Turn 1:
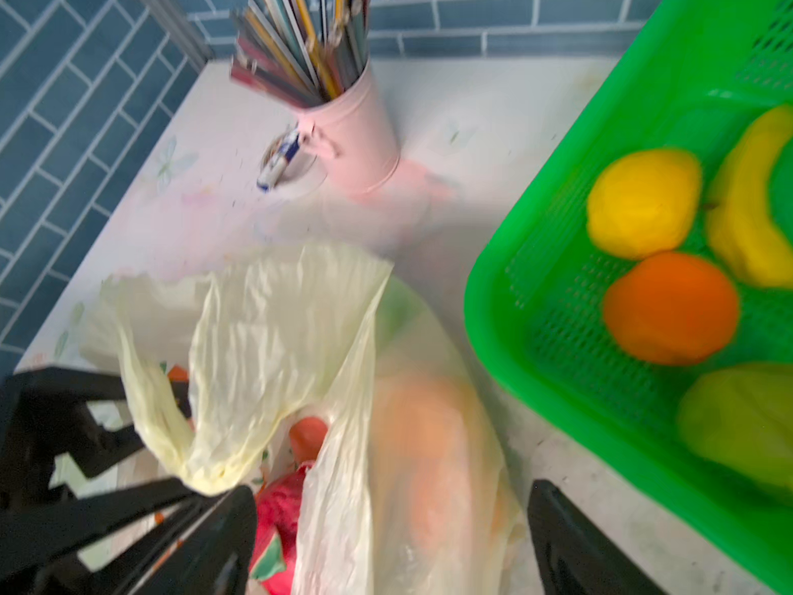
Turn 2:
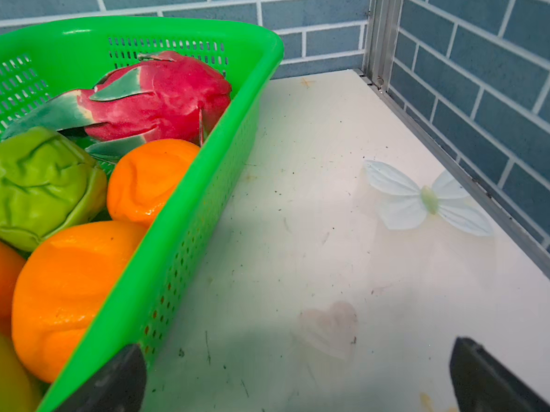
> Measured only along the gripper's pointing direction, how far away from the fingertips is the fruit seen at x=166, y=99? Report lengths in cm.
17.9 cm.
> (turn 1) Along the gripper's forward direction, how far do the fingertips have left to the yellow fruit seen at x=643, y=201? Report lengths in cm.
18.0 cm.
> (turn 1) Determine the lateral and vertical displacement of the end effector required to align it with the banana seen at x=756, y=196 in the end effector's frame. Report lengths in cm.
Right 27.7 cm, up 4.1 cm.
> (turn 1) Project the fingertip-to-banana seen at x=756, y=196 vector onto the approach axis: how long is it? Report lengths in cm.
19.5 cm.
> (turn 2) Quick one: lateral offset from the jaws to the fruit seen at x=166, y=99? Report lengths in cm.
Left 9.3 cm.
